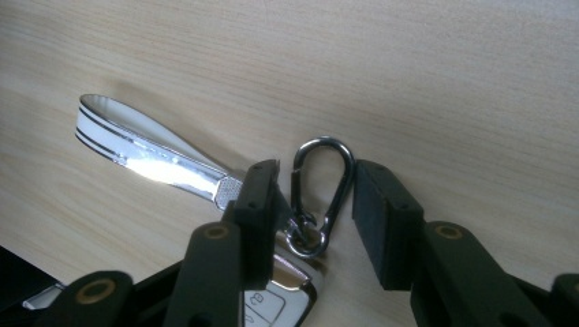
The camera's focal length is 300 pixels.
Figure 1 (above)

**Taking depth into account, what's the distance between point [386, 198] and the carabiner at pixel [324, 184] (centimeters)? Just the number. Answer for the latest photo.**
4.4

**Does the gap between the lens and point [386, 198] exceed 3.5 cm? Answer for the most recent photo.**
yes

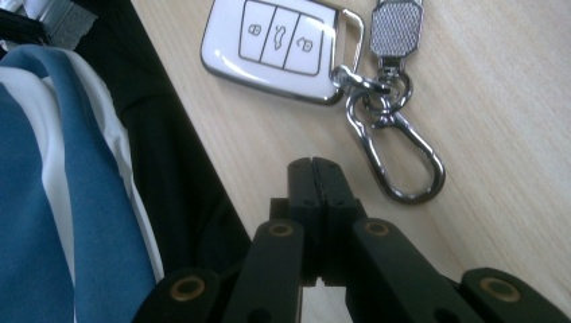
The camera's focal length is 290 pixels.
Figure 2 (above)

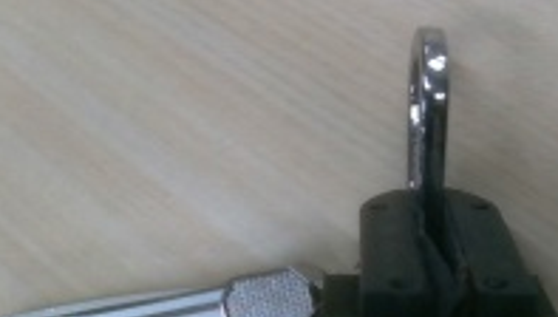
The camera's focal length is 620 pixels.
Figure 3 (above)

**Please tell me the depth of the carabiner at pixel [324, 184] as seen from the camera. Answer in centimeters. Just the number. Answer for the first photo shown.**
11.6

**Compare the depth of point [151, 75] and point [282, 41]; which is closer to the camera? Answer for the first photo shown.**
point [282, 41]

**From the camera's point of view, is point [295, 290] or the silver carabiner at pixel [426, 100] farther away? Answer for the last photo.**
point [295, 290]

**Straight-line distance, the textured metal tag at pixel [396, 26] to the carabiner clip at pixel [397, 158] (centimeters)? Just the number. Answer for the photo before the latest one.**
4.9

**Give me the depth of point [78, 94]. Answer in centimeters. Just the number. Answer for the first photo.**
14.9

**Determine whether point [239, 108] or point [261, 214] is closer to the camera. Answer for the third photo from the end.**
point [261, 214]

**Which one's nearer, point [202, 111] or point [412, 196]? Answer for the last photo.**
point [412, 196]

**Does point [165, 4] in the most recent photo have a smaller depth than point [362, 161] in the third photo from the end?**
no

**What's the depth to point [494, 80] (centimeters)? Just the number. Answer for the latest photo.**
10.7

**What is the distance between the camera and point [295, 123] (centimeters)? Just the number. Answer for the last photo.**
12.5

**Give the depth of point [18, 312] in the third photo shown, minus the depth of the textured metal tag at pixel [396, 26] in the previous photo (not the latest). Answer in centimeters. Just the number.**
5.4

